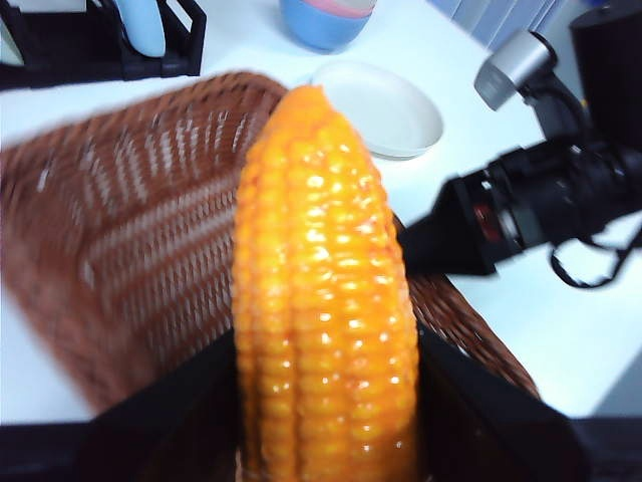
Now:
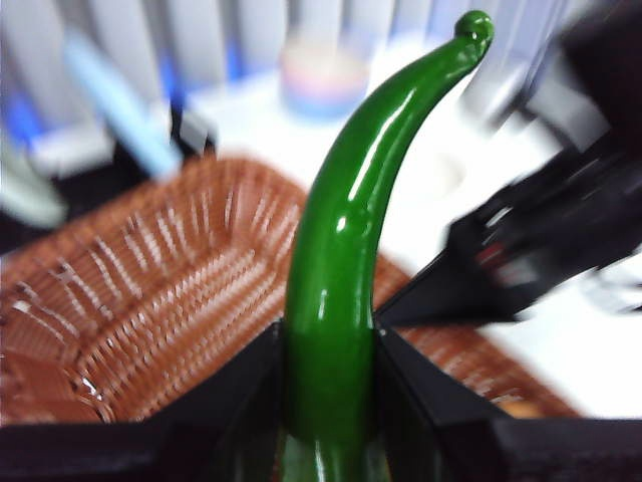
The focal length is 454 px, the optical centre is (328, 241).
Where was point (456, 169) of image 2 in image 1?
[431, 130]
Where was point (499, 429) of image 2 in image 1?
on the gripper
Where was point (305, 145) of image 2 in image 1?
[291, 64]
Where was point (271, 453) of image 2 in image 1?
on the gripper
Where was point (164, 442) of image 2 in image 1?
on the gripper
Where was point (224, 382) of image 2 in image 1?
on the gripper
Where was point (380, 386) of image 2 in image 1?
on the gripper
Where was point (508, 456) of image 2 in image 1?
on the gripper
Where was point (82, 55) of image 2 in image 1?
out of view
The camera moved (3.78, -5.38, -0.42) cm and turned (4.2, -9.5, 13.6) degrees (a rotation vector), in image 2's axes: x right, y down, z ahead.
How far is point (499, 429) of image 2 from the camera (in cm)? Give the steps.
Same point in image 1: it moves with the camera, so can't triangulate
Depth by eye ≈ 5.6 cm
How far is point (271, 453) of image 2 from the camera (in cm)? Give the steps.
Same point in image 1: it moves with the camera, so can't triangulate
Depth by eye ≈ 10.8 cm
